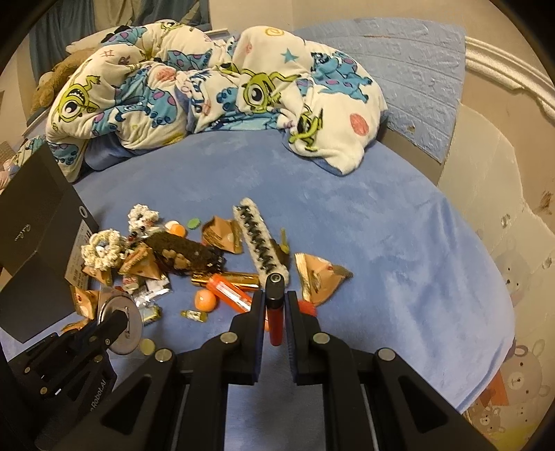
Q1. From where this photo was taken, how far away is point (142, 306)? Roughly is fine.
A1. It's roughly 216 millimetres from the lens.

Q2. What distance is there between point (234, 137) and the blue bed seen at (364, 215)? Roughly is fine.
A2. Looks like 419 millimetres.

